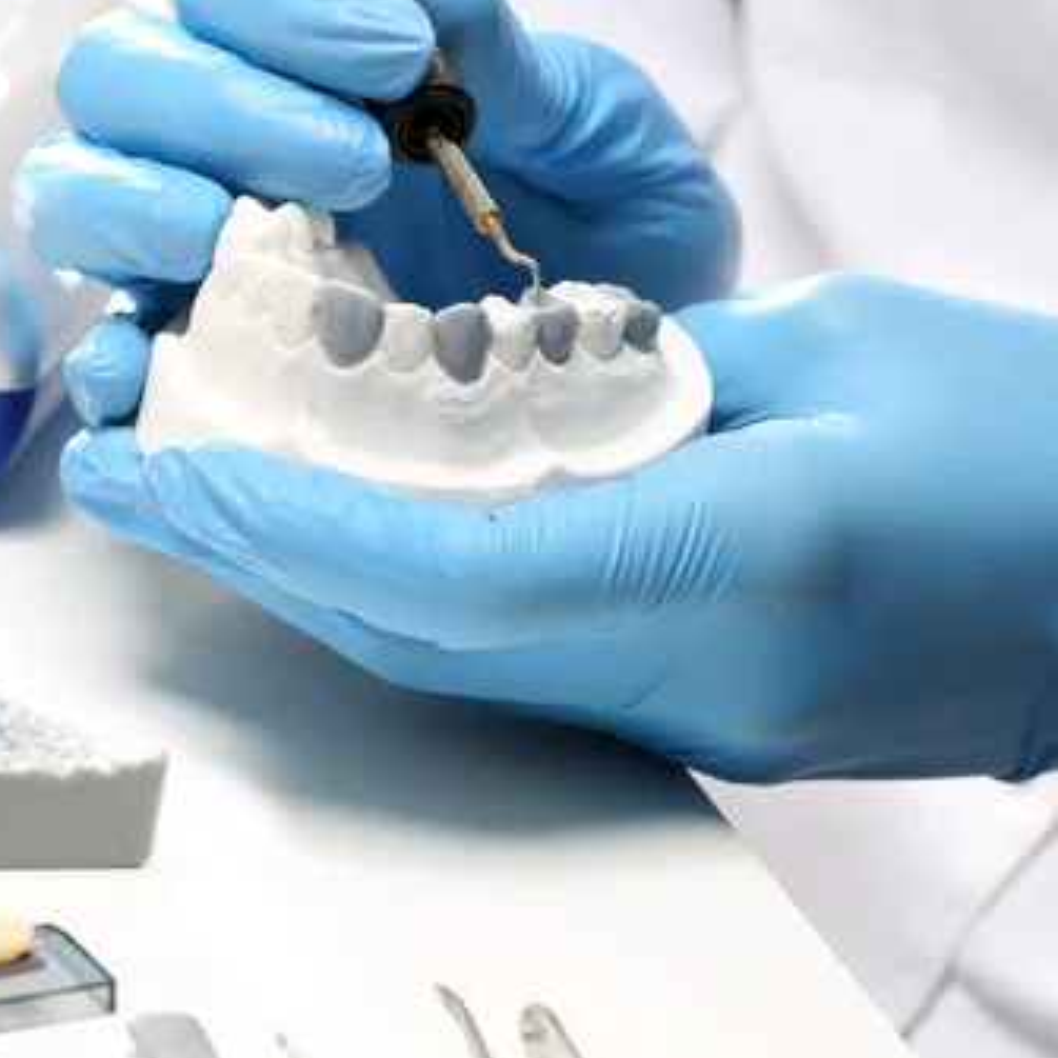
### In three-dimensional space, how far apart are the surface at (367, 532) and the plaster dental model at (418, 371), in cm? Format: JSON
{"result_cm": 2.2}

### Could you estimate how far the plaster dental model at (418, 371) is from the camera, in cm? Format: JSON
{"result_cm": 52.9}

### Guess how far the surface at (800, 585) is from the lens. Report lengths in cm. Format: JSON
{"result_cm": 56.2}

### Let me check the distance from the surface at (800, 585) to the surface at (529, 203). Report lengths in cm. Format: JSON
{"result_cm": 12.7}

### The surface at (367, 532): more than 100 cm from the lens or not? Format: JSON
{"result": false}

### Determine whether the surface at (475, 601) is positioned at a distance of less than 31 cm from the camera. Format: JSON
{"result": false}

### how far away is the surface at (529, 203) from the camera in this shot
Report lengths in cm. Format: JSON
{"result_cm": 67.1}

